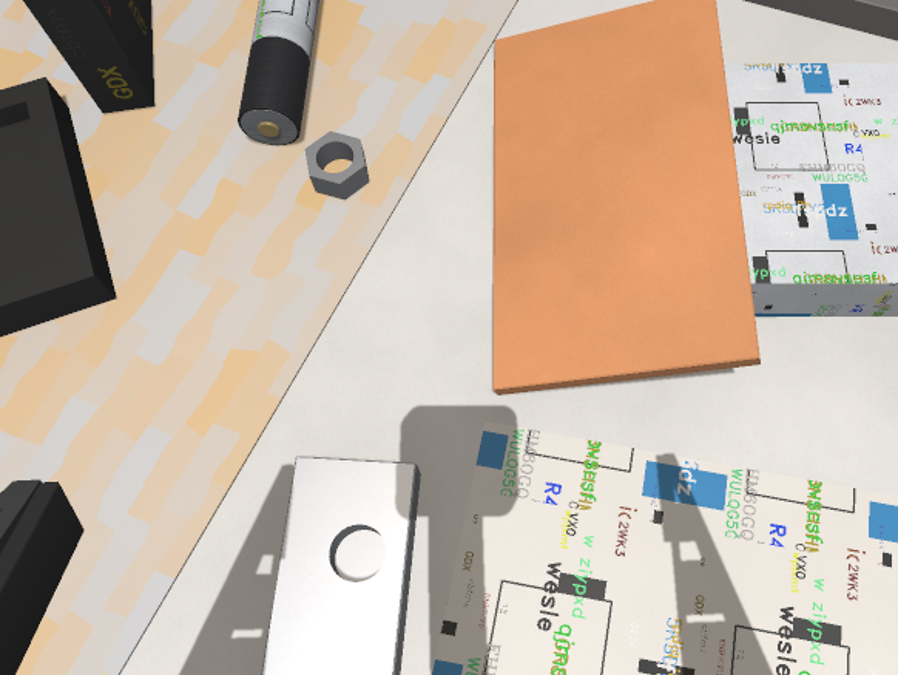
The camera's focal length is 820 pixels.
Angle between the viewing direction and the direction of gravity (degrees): 24°
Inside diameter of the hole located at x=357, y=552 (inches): 0.6 inches
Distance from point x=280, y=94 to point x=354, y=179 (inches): 1.5 inches
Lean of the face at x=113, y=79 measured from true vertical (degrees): 0°
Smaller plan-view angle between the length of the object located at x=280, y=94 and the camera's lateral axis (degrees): 87°
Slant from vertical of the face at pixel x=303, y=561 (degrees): 90°
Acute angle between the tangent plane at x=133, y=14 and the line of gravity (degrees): 0°
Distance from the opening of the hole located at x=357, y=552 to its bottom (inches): 0.3 inches
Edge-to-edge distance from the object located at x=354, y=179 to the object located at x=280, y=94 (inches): 0.3 inches
